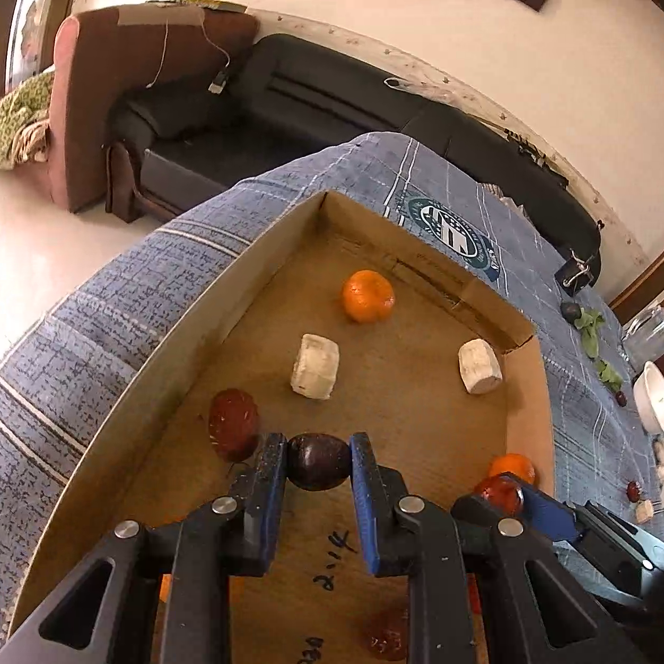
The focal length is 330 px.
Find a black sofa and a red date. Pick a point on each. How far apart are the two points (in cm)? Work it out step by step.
Black sofa: pixel (321, 101), depth ≈ 101.5 cm
Red date: pixel (234, 417), depth ≈ 12.4 cm
Gap across the image ≈ 104.9 cm
Depth gap = 101.5 − 12.4 = 89.1 cm
Total distance = √(gap across the image² + depth gap²) = √(104.9² + 89.1²) = 137.6 cm
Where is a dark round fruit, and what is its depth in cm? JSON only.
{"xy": [319, 462], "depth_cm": 10.8}
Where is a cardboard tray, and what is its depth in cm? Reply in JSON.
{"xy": [236, 276], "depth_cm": 14.3}
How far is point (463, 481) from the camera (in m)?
0.16
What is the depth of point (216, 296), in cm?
13.2
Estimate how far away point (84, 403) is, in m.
0.11
